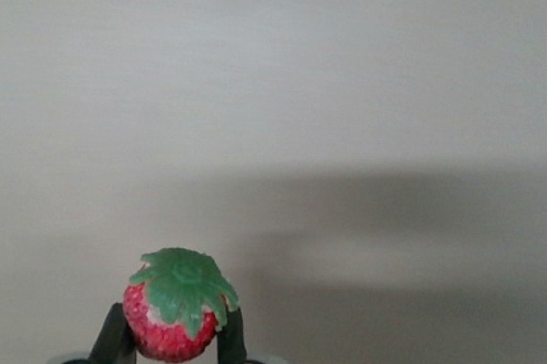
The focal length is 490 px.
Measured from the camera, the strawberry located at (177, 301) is one hundred thirty-nine millimetres away.
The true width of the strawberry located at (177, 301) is thirty-two millimetres.
